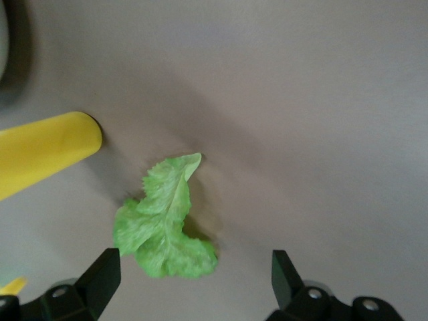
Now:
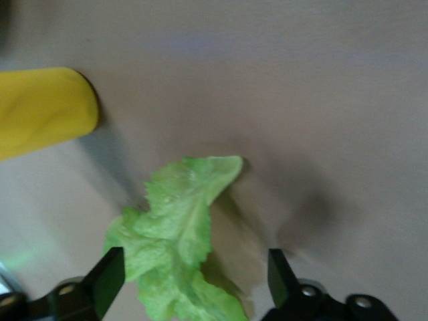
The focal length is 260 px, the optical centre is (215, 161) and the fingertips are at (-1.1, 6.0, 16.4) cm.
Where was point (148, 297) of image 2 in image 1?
[148, 260]
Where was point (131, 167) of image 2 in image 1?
[128, 171]
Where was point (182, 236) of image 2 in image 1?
[170, 208]
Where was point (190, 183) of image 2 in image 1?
[172, 173]
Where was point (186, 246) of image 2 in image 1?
[173, 212]
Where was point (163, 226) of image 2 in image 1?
[156, 204]
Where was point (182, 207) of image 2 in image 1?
[167, 190]
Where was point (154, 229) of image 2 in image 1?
[150, 207]
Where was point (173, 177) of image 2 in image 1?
[161, 171]
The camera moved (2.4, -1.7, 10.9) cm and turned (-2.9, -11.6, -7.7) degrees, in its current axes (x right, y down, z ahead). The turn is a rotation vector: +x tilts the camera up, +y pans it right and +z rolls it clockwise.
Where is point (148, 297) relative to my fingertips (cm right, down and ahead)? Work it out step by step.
Match in image 1: (148, 260)
Lens distortion: small
Corrected for the turn = (148, 260) rotated by (2.9, 11.6, 7.7) degrees = (192, 236)
Disparity in y = 236 - 297 = -61 px
Pixels from centre = 236 - 161 = 75 px
Depth = (focal length * move down - pixels from centre * move ahead) / disparity = (260 * (-1.7) - 75 * 10.9) / (-61) = (-442 - 817.5) / (-61) = -1259.5 / (-61) = 20.6 cm
Right of the camera = (x - centre x) * depth / focal length = (148 - 215) * 20.6 / 260 = -5.3 cm
Down from the camera = (y - centre y) * depth / focal length = (297 - 161) * 20.6 / 260 = 10.8 cm
From the fingertips = (right, down, depth) - fingertips = (-5.3, 10.8, 20.6) - (-1.1, 6.0, 16.4) = (-4.2, 4.8, 4.2) cm
Between the fingers? no
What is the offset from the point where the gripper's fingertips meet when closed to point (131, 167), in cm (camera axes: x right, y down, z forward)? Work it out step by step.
Match in image 1: (128, 171)
Lens distortion: small
Corrected for the turn = (128, 171) rotated by (2.9, 11.6, 7.7) degrees = (184, 150)
Disparity in x = 184 - 131 = 53 px
Pixels from centre = 184 - 215 = -31 px
Depth = (focal length * move right - pixels from centre * move ahead) / disparity = (260 * 2.4 - (-31) * 10.9) / 53 = (624 - (-337.9)) / 53 = 961.9 / 53 = 18.1 cm
Right of the camera = (x - centre x) * depth / focal length = (131 - 215) * 18.1 / 260 = -5.8 cm
Down from the camera = (y - centre y) * depth / focal length = (167 - 161) * 18.1 / 260 = 0.4 cm
From the fingertips = (right, down, depth) - fingertips = (-5.8, 0.4, 18.1) - (-1.1, 6.0, 16.4) = (-4.7, -5.6, 1.7) cm
Between the fingers? no
